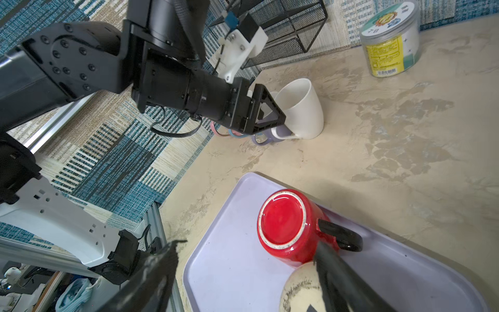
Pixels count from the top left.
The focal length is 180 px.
To touch the lilac tray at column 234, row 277, the robot must shift its gripper 2 centimeters left, 24 centimeters down and 13 centimeters forward.
The red mug at column 293, row 224 sits 13 centimeters from the gripper's fingertips.
The gap between the jaw tips and the white mug at column 307, row 127 is about 30 centimeters.
